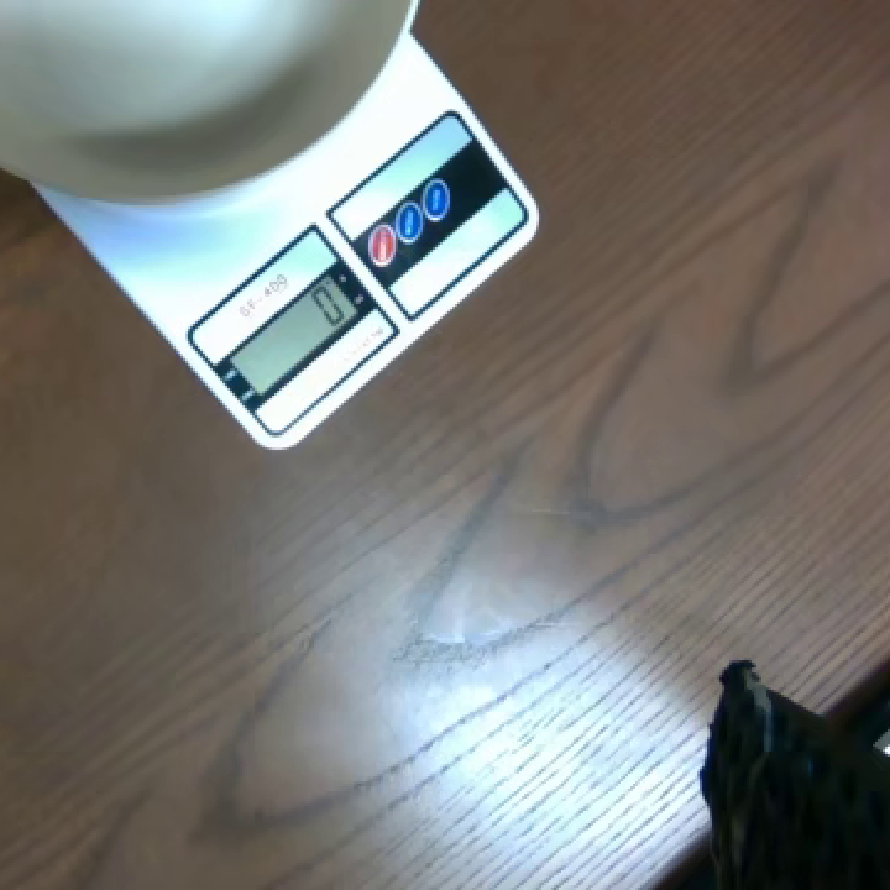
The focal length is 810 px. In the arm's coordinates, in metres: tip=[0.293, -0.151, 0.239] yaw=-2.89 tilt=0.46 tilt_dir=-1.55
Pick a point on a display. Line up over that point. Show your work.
Display: at (320, 312)
Where the gripper would land: (272, 520)
Offset right in the image: about 0.018 m
Offset up in the image: about 0.085 m
Image right, in the arm's axes = (cos(yaw), sin(yaw)) = (cos(-2.89), sin(-2.89)) = (-0.969, -0.249)
Image up, in the arm's axes = (-sin(yaw), cos(yaw)) = (0.249, -0.969)
Move = offset right * image right + offset up * image up = 0.018 * (-0.969, -0.249) + 0.085 * (0.249, -0.969) = (0.004, -0.087) m
Goal = tip + move = (0.293, -0.151) + (0.004, -0.087) = (0.297, -0.238) m
Length of the move = sqrt(0.004^2 + (-0.087)^2) = 0.087 m
Already lined up (within 0.02 m)? 0.087 >= 0.02, so no
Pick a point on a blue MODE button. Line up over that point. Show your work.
Blue MODE button: at (436, 196)
Where the gripper would land: (272, 520)
Offset right in the image: about 0.064 m
Offset up in the image: about 0.133 m
Image right, in the arm's axes = (cos(yaw), sin(yaw)) = (cos(-2.89), sin(-2.89)) = (-0.969, -0.249)
Image up, in the arm's axes = (-sin(yaw), cos(yaw)) = (0.249, -0.969)
Move = offset right * image right + offset up * image up = 0.064 * (-0.969, -0.249) + 0.133 * (0.249, -0.969) = (-0.029, -0.145) m
Goal = tip + move = (0.293, -0.151) + (-0.029, -0.145) = (0.264, -0.296) m
Length of the move = sqrt((-0.029)^2 + (-0.145)^2) = 0.148 m
Already lined up (within 0.02 m)? 0.148 >= 0.02, so no
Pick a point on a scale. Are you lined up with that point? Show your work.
Scale: at (292, 273)
Where the gripper would land: (272, 520)
Offset right in the image: about 0.007 m
Offset up in the image: about 0.099 m
Image right, in the arm's axes = (cos(yaw), sin(yaw)) = (cos(-2.89), sin(-2.89)) = (-0.969, -0.249)
Image up, in the arm's axes = (-sin(yaw), cos(yaw)) = (0.249, -0.969)
Move = offset right * image right + offset up * image up = 0.007 * (-0.969, -0.249) + 0.099 * (0.249, -0.969) = (0.018, -0.098) m
Goal = tip + move = (0.293, -0.151) + (0.018, -0.098) = (0.311, -0.249) m
Length of the move = sqrt(0.018^2 + (-0.098)^2) = 0.100 m
Lined up (within 0.02 m)? 0.100 >= 0.02, so no
